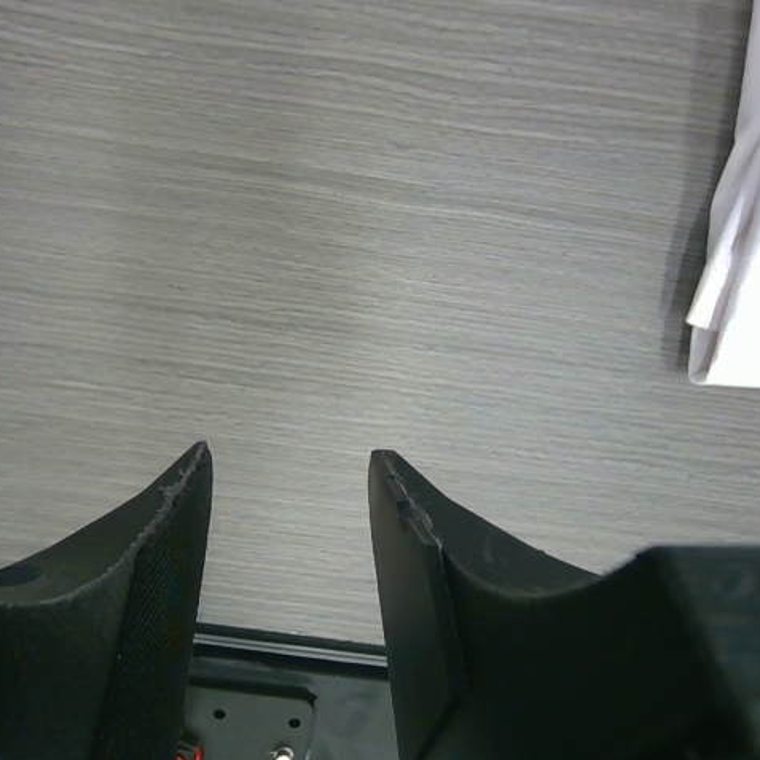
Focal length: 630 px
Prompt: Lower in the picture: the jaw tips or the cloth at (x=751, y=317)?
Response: the jaw tips

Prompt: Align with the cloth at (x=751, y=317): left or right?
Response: right

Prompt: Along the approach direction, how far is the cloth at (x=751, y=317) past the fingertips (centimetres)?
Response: 10.8

